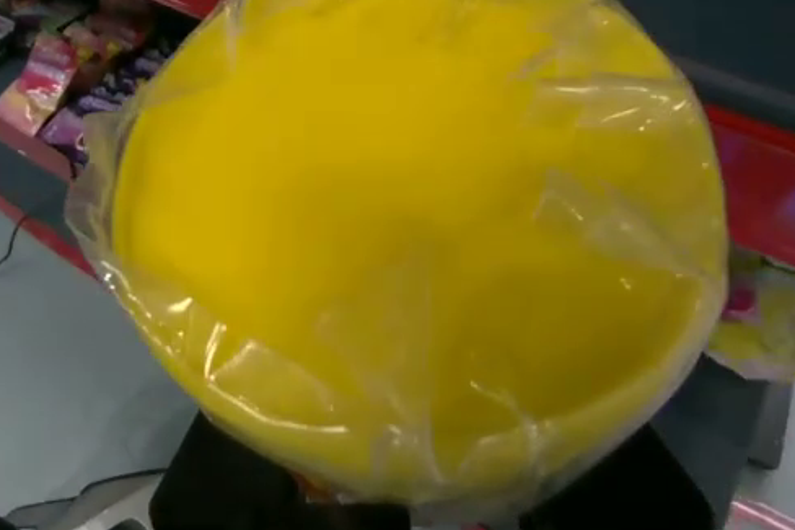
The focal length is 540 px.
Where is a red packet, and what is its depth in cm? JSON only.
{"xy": [28, 101], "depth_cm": 80.9}
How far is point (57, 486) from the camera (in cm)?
105.9
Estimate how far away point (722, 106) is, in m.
0.18
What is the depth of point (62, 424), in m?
1.11
